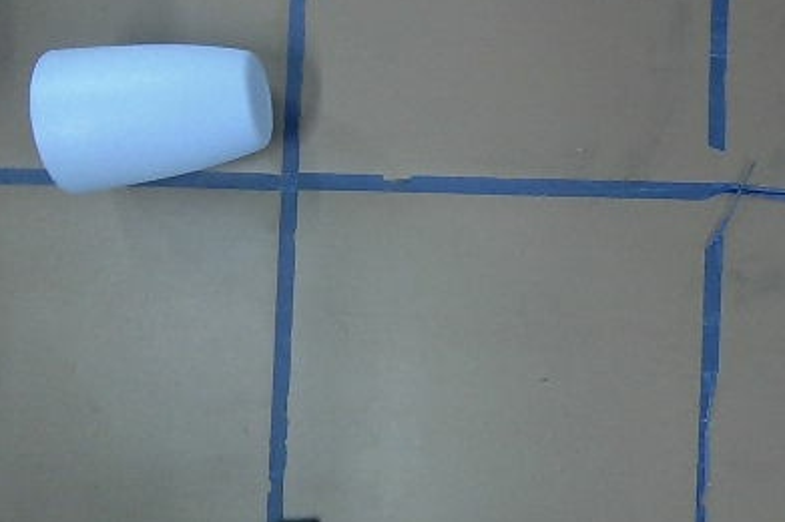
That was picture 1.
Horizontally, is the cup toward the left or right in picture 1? Left.
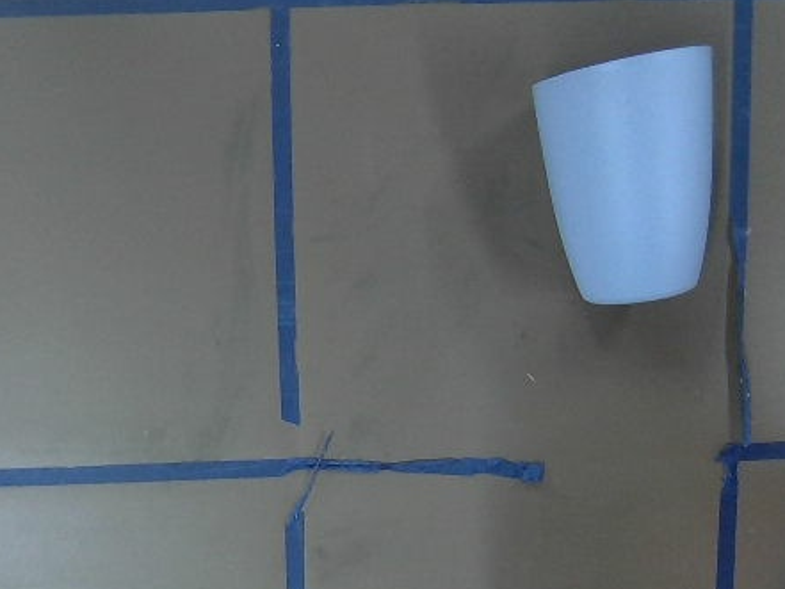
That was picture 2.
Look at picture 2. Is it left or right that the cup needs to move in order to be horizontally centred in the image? Left.
